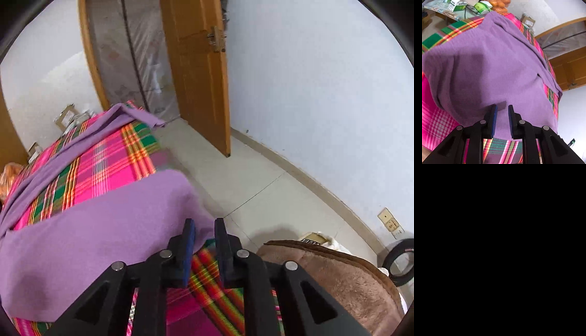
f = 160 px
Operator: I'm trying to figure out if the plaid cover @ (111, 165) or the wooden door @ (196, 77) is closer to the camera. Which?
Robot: plaid cover
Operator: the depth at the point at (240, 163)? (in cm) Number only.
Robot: 123.2
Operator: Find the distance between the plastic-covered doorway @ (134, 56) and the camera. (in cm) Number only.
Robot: 116.7
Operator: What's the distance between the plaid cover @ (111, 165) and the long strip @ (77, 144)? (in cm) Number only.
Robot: 19.5
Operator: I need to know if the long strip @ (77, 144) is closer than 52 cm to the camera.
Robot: Yep.
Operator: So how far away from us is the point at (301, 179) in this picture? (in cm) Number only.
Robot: 100.1
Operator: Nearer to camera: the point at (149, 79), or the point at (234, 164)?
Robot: point at (234, 164)
